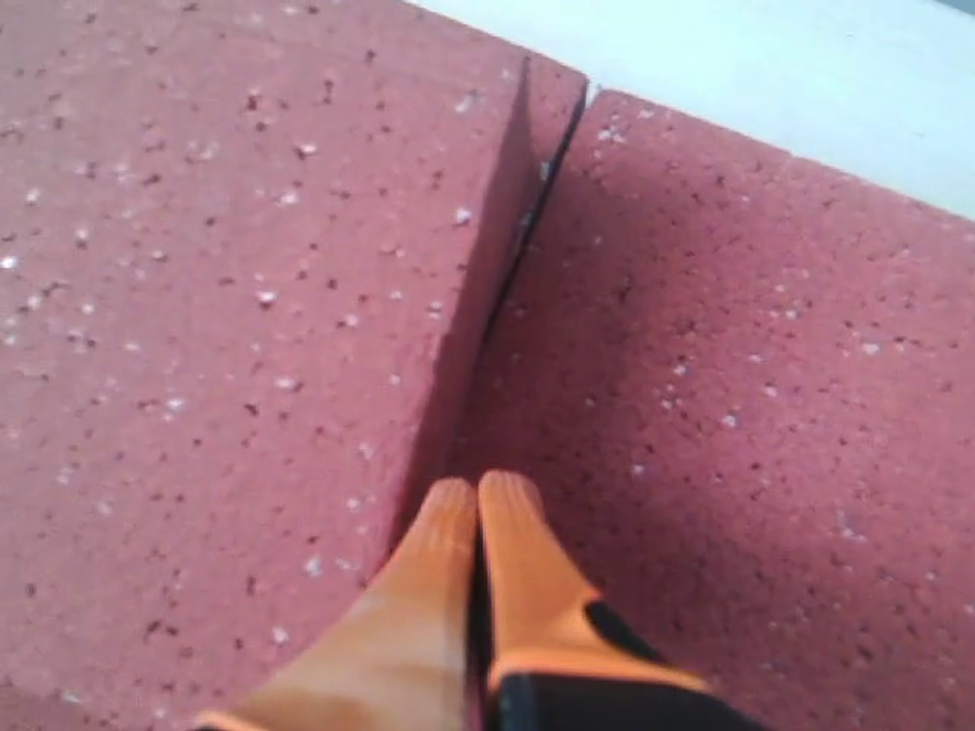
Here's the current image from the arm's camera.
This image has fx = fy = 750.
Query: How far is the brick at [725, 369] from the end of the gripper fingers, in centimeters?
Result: 7.1
